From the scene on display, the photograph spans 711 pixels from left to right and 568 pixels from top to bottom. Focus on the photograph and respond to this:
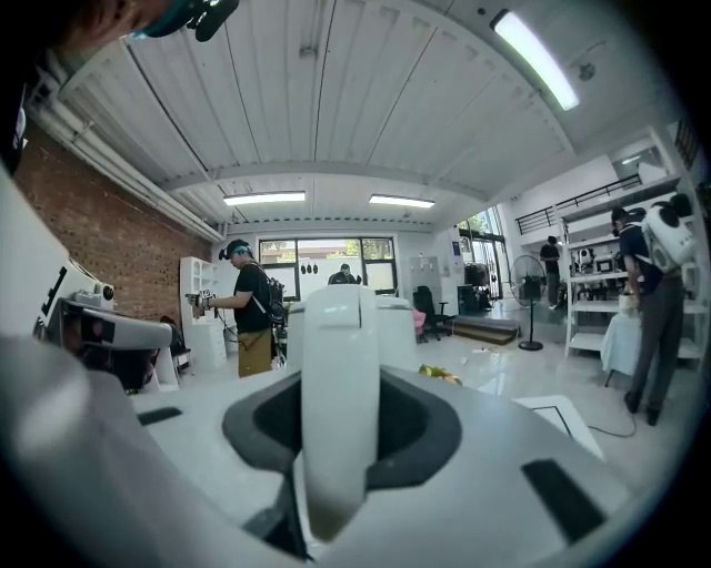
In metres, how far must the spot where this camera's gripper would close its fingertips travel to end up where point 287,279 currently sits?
4.154

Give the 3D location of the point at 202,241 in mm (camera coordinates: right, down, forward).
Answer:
(-3142, -936, 2950)

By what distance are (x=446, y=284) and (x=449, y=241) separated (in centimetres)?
146.1

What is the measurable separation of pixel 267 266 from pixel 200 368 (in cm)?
263.3

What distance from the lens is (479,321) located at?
278.9cm

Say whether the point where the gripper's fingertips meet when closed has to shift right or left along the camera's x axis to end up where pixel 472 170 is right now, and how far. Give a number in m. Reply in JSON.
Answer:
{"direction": "right", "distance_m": 1.998}

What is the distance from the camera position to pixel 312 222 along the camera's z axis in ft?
12.431

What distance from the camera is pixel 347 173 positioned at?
203.4 cm

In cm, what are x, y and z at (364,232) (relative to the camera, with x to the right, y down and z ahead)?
(45.2, -129.6, 408.9)

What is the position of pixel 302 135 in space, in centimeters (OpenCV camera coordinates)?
(-49.4, -166.8, 149.3)

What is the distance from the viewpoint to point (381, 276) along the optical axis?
438.0cm

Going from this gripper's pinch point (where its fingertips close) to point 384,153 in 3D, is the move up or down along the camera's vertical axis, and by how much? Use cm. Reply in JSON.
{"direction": "up", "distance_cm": 176.2}

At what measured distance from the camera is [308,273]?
4.090 metres

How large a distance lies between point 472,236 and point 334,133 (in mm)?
4408

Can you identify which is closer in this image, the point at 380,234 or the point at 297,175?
the point at 297,175

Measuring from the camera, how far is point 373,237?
14.192 feet

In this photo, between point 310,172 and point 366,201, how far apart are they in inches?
56.73

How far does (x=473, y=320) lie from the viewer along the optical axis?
115.71 inches

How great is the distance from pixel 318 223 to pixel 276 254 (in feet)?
4.241

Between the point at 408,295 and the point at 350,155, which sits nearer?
the point at 350,155

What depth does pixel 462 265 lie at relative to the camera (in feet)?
13.679

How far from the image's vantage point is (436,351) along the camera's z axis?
248.7 cm

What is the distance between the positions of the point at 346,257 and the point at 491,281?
4.198m

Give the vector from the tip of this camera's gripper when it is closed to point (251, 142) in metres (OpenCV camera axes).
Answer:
(-1.085, -1.682, 1.325)

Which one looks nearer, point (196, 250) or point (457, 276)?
point (196, 250)

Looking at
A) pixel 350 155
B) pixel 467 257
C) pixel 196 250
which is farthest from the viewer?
pixel 467 257

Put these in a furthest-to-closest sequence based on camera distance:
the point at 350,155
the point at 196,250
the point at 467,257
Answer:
the point at 467,257, the point at 196,250, the point at 350,155
